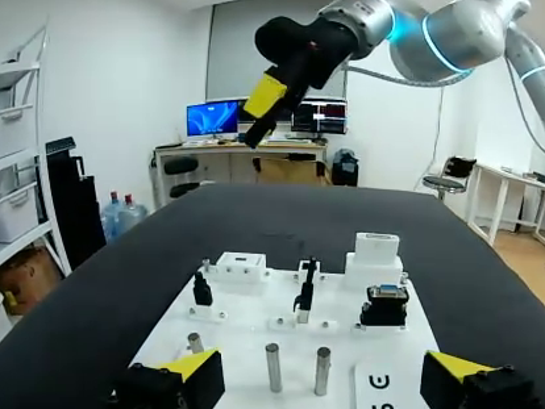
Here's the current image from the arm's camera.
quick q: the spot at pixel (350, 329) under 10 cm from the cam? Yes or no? No
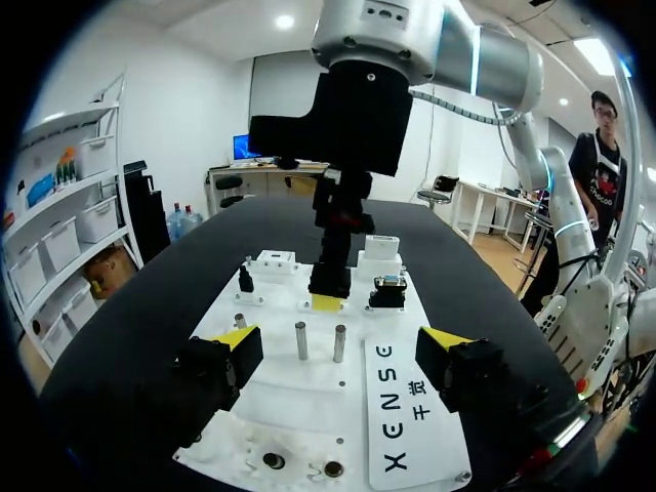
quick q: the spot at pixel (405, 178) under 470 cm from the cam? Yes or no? Yes
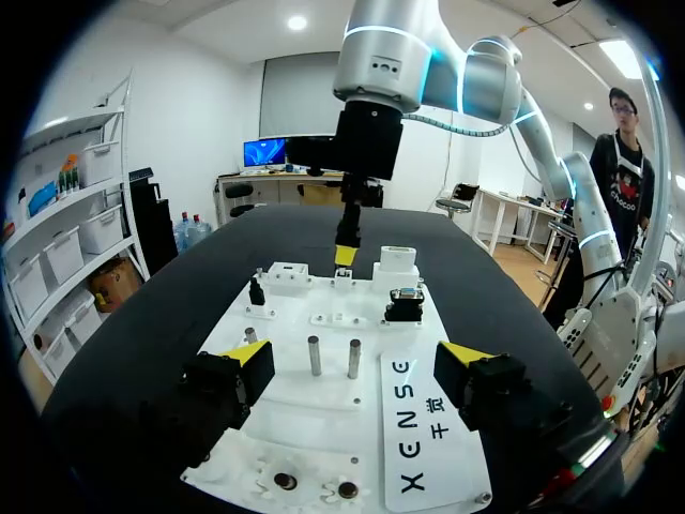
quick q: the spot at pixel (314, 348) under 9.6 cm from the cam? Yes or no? No
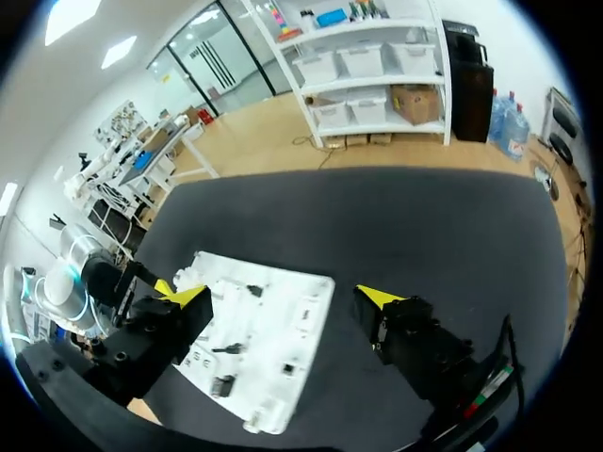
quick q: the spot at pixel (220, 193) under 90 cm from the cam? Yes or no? Yes
